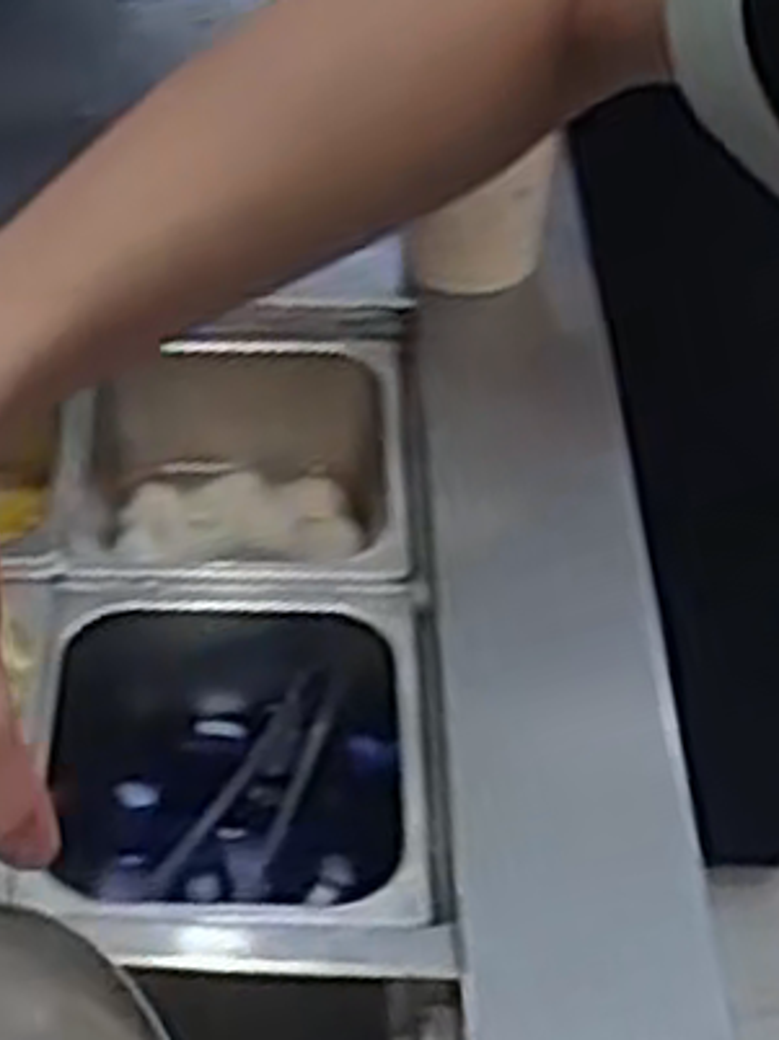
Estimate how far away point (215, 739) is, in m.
0.702
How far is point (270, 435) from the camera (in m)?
0.843
